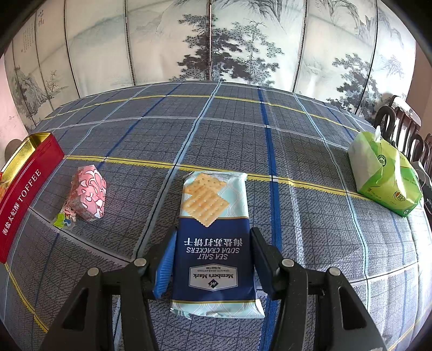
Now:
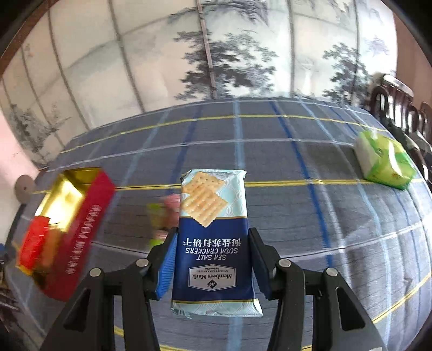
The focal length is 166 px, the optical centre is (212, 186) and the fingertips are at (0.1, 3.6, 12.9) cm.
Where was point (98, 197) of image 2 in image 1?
[44, 162]
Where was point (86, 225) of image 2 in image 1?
[27, 188]
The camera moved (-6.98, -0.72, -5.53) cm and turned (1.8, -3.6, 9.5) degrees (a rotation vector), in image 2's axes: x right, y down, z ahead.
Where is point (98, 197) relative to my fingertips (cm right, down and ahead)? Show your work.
Match in image 1: (44, 162)
Lens distortion: too large to triangulate
Depth: about 22.0 cm
Right of the camera: about -18.4 cm
Down from the camera: about 1.7 cm
From the fingertips = (right, down, depth) - fingertips = (-18.4, 1.7, 22.0) - (0.1, 3.6, 12.9) = (-18.5, -1.9, 9.1) cm
Between the fingers? no
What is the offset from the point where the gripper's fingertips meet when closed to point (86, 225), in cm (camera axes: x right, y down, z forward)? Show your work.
Match in image 1: (27, 188)
Lens distortion: too large to triangulate
Depth: about 19.1 cm
Right of the camera: about -18.9 cm
Down from the camera: about 5.7 cm
From the fingertips = (right, down, depth) - fingertips = (-18.9, 5.7, 19.1) - (0.1, 3.6, 12.9) = (-19.0, 2.1, 6.2) cm
Between the fingers? no
